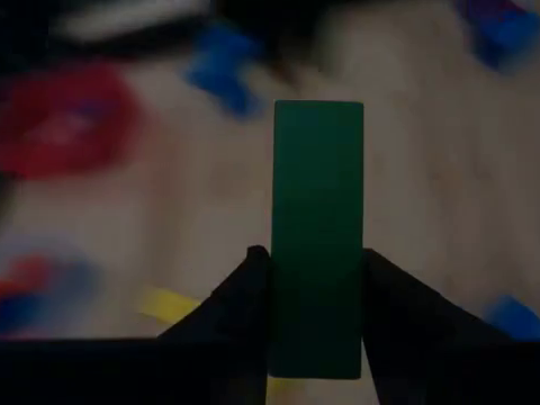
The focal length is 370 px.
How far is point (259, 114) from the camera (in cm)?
41.3
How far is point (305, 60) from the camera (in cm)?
43.5
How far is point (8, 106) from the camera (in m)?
0.49
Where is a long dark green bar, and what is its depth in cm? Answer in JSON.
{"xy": [316, 330], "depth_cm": 9.5}
